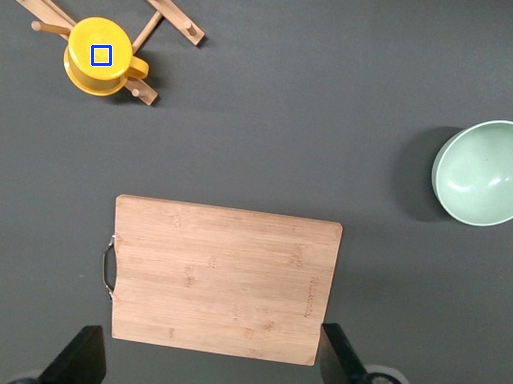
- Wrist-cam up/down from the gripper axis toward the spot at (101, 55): Up.
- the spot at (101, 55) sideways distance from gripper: Left by 14 cm.
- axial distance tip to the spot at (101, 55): 26 cm.
